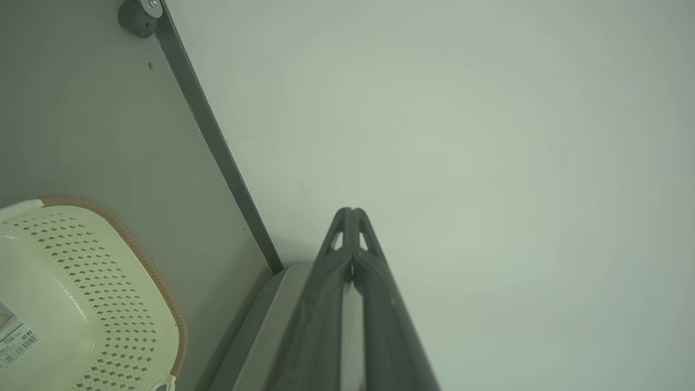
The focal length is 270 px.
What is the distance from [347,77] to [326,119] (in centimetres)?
10.3

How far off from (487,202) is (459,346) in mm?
637

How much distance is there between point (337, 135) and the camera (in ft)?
2.08

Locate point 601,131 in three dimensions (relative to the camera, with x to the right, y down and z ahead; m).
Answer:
(0.528, -0.160, 0.525)

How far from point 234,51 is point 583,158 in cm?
80.1

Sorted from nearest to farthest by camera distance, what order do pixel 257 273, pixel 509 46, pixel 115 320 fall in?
pixel 115 320 → pixel 509 46 → pixel 257 273

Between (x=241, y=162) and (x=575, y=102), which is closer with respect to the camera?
(x=575, y=102)

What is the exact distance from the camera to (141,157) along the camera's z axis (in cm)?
51.3

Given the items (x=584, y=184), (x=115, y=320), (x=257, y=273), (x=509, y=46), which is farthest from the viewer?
(x=257, y=273)

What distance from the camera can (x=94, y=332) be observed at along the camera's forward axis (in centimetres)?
39.9

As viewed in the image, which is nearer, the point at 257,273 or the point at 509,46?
the point at 509,46

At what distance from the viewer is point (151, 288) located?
1.251 ft

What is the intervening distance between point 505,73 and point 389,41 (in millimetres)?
239

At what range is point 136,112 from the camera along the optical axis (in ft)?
1.67

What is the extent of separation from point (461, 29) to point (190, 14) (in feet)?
1.82

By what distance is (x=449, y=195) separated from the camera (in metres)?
0.67

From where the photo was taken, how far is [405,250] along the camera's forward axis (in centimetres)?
78.6

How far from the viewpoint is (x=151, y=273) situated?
37.1 cm

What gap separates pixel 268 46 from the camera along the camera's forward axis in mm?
551

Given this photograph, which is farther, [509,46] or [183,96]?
[183,96]

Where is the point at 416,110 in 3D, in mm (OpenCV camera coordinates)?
(150, -214, 577)

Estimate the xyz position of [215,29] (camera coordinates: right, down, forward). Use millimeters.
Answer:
(-283, -380, 545)

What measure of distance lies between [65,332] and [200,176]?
401mm
